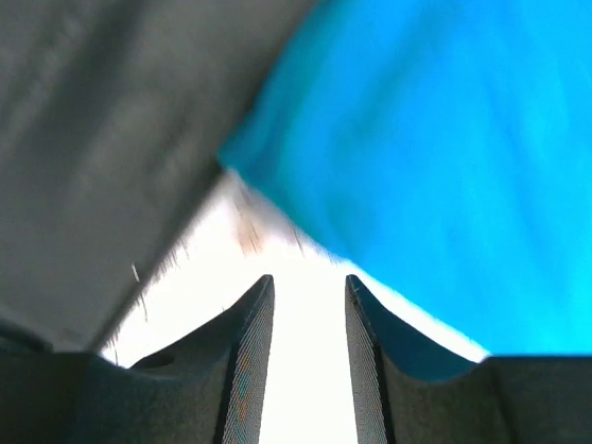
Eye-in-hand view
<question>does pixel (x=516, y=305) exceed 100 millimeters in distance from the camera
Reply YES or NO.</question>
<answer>YES</answer>
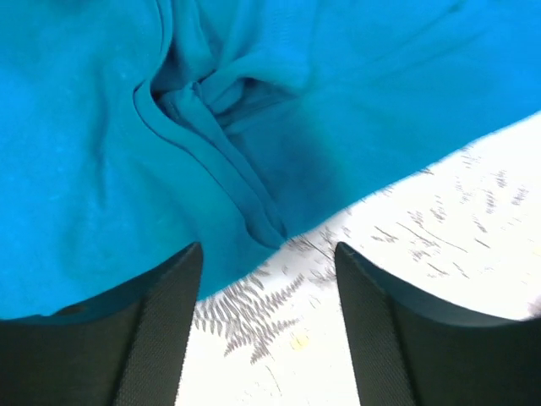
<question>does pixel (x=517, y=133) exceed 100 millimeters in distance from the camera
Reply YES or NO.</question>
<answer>YES</answer>
